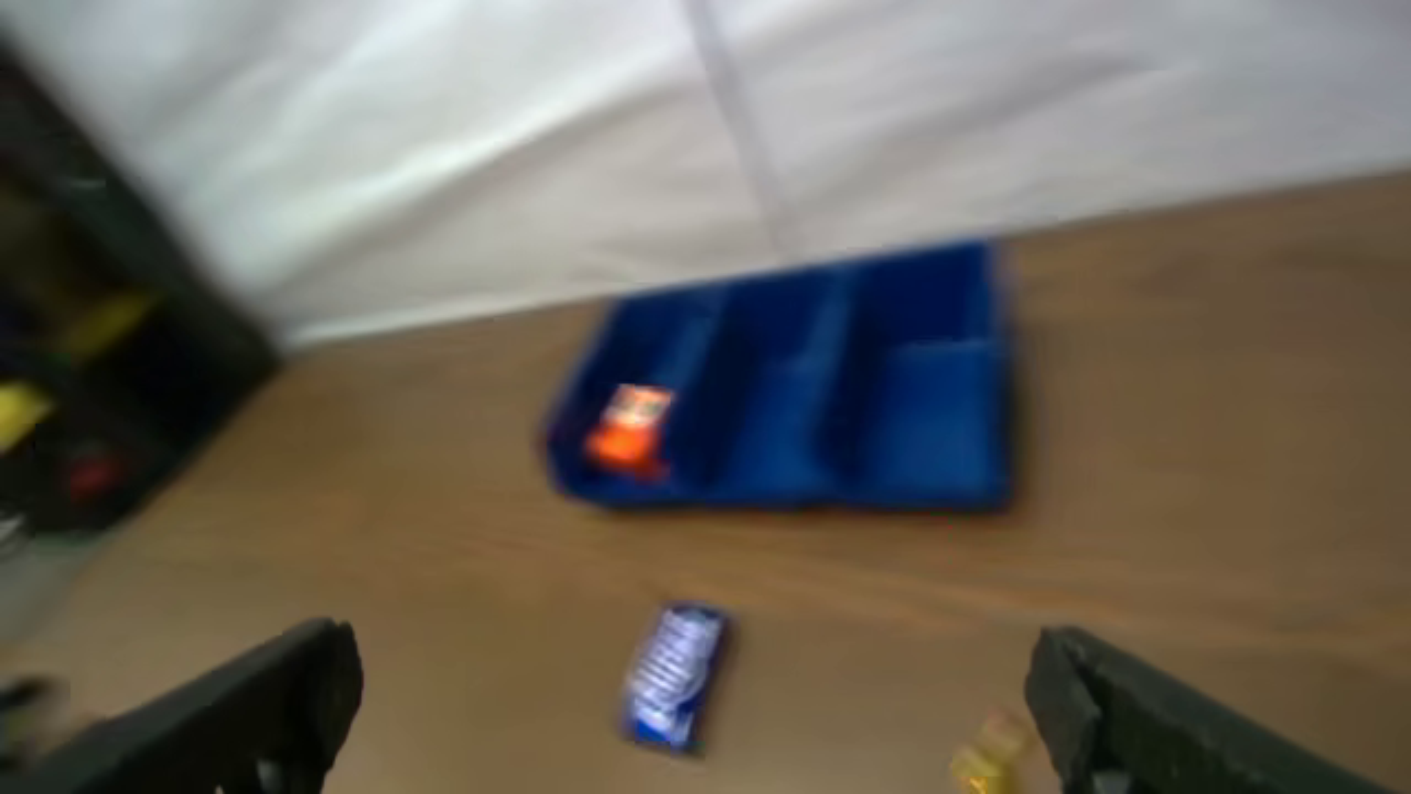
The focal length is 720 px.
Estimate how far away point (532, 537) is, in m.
0.550
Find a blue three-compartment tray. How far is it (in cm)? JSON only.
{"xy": [830, 365], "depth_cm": 42.8}
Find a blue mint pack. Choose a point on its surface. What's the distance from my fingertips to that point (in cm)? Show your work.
Where the fingertips would meet: at (703, 626), depth ≈ 9.9 cm
Blue mint pack: at (673, 669), depth ≈ 39.0 cm
Forward = object depth - fingertip depth = 39.0 - 9.9 = 29.1 cm
Right of the fingertips ≈ -1.6 cm
Down from the fingertips ≈ 11.3 cm
Straight-line distance = √(forward² + right² + down²) = √(29.1² + (-1.6)² + 11.3²) = 31.3 cm
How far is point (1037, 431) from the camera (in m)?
0.432
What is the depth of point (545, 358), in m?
0.730
